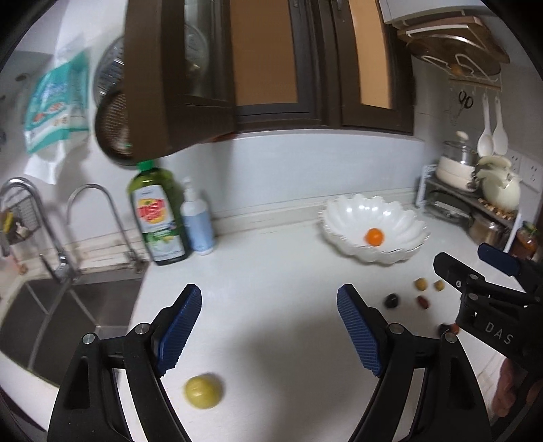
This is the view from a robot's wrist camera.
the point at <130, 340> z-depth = 6.2 centimeters.
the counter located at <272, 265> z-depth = 44.4 centimeters.
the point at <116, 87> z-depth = 28.9 centimeters.
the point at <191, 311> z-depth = 9.6 centimeters.
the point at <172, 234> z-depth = 43.0 centimeters.
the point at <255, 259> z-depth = 46.5 centimeters.
